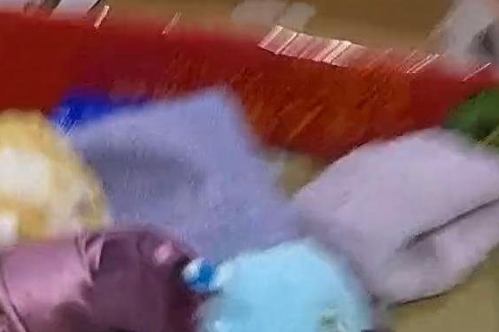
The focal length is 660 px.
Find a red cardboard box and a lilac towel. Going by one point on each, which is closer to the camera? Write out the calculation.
Red cardboard box: pixel (209, 1), depth: about 52.2 cm
Lilac towel: pixel (414, 211), depth: about 24.8 cm
Comparison: 24.8 < 52.2
Closer: lilac towel
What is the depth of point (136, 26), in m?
0.310
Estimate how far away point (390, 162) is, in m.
0.262
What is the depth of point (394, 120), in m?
0.324
